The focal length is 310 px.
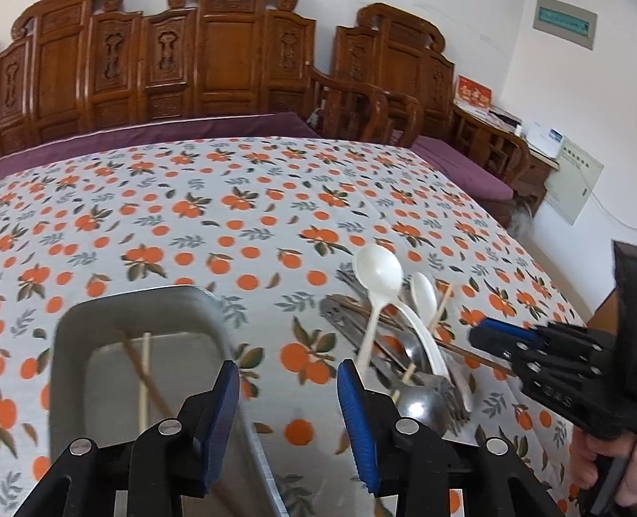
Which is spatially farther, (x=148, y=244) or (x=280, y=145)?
(x=280, y=145)

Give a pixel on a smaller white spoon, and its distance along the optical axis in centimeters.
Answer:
(424, 297), 31.2 centimeters

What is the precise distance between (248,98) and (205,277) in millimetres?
1080

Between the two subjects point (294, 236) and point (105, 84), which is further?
point (105, 84)

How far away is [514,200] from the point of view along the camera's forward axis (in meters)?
1.170

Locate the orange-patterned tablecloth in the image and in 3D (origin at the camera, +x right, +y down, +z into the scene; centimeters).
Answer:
(190, 212), at (-16.2, -6.2, 36.8)

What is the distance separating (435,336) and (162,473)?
0.281 meters

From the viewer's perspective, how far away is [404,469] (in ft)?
0.194

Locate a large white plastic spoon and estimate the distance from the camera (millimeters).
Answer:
[378, 272], 324 millimeters

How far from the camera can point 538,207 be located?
1543 mm

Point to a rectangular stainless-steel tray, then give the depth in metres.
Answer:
[67, 377], 0.144 metres

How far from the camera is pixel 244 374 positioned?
21.9cm

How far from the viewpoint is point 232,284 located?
28.9 cm

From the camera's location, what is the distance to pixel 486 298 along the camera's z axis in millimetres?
357

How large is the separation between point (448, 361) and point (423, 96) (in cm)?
151.5

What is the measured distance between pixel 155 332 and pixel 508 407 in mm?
336

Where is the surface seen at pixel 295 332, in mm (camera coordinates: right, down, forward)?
(-20, 64, 261)

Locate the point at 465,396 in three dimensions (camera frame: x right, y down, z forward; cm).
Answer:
(13.5, 11.8, 23.4)

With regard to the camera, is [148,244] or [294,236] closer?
[148,244]

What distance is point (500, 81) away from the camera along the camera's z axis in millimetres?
1549

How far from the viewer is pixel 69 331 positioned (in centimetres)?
16.1
